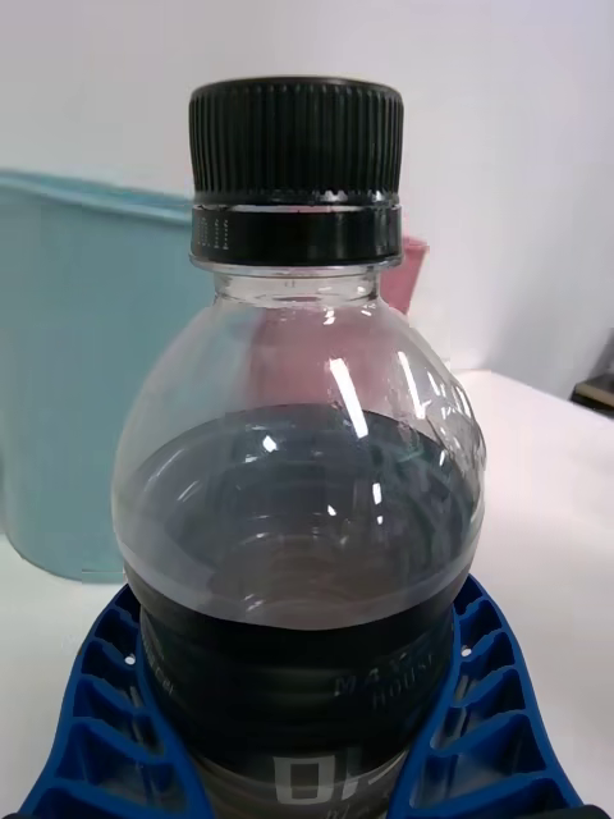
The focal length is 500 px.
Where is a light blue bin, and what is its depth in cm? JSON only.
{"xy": [86, 297], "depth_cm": 23.2}
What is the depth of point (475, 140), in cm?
62.2
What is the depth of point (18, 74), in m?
0.294
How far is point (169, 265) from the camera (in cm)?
23.3
